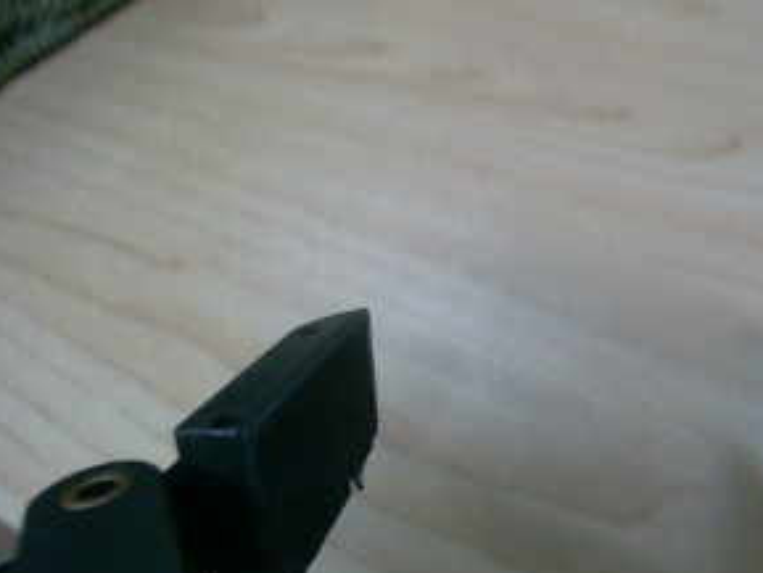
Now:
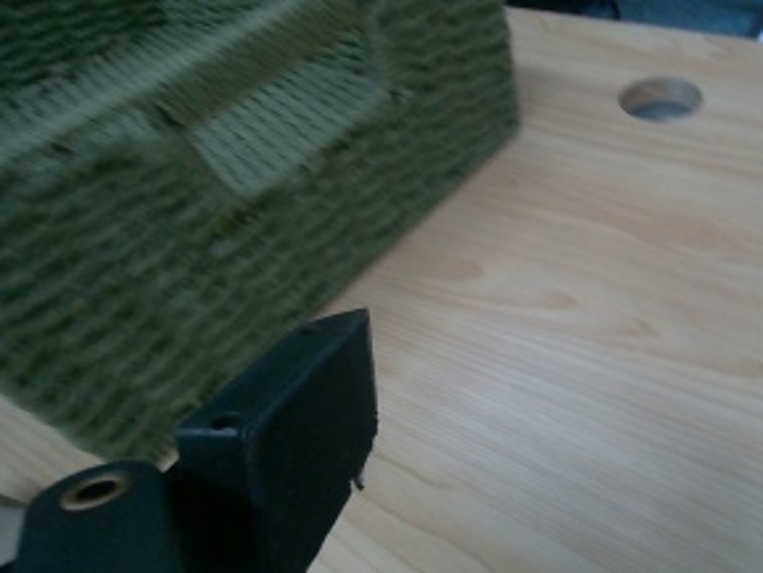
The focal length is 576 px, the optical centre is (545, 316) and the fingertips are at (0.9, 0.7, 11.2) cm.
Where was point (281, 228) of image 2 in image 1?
out of view
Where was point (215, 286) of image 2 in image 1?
out of view
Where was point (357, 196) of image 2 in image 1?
out of view
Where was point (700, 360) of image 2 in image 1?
[543, 104]
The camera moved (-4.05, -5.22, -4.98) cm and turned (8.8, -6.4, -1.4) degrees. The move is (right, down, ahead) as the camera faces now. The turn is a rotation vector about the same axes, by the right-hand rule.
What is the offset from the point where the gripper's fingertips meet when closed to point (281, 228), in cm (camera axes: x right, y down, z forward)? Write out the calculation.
In image 1: out of view, so can't triangulate
Depth by eye ≈ 22.9 cm
Right of the camera = (x - centre x) · depth / focal length = (281 - 545) · 22.9 / 576 = -10.5 cm
Down from the camera = (y - centre y) · depth / focal length = (228 - 316) · 22.9 / 576 = -3.5 cm
From the fingertips = (right, down, depth) - fingertips = (-10.5, -3.5, 22.9) - (0.9, 0.7, 11.2) = (-11.4, -4.2, 11.7) cm
Would closing now pinch that exact spot? no
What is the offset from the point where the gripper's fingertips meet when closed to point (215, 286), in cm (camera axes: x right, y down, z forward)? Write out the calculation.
In image 1: out of view, so can't triangulate
Depth by eye ≈ 21.5 cm
Right of the camera = (x - centre x) · depth / focal length = (215 - 545) · 21.5 / 576 = -12.3 cm
Down from the camera = (y - centre y) · depth / focal length = (286 - 316) · 21.5 / 576 = -1.1 cm
From the fingertips = (right, down, depth) - fingertips = (-12.3, -1.1, 21.5) - (0.9, 0.7, 11.2) = (-13.2, -1.8, 10.3) cm
Would closing now pinch that exact spot? no
